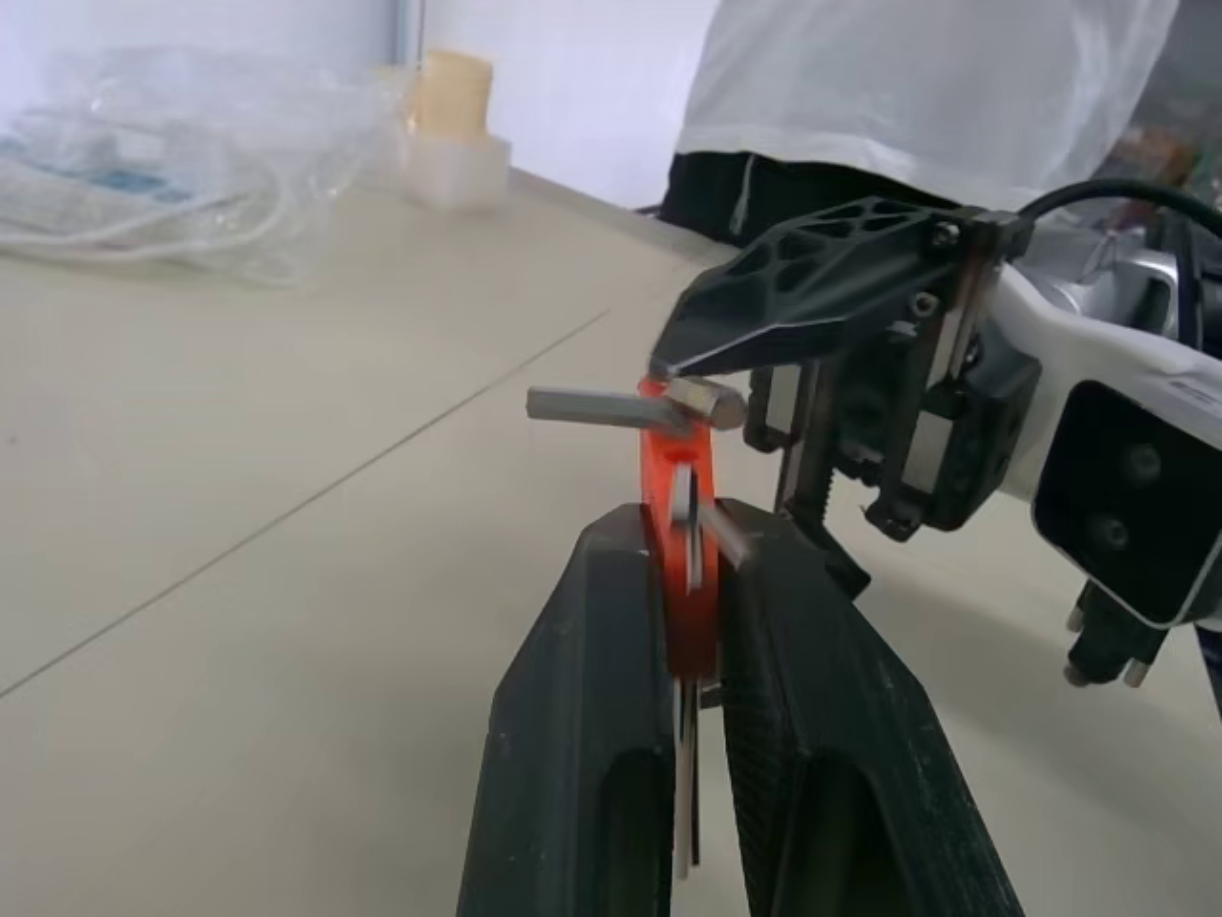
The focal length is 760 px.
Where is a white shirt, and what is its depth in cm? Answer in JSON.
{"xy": [915, 96], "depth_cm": 64.1}
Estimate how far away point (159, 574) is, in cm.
26.8
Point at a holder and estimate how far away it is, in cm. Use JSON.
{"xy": [676, 535], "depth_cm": 8.3}
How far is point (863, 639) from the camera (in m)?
0.069
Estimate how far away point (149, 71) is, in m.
0.556
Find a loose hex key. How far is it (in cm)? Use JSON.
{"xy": [631, 404], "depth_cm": 9.7}
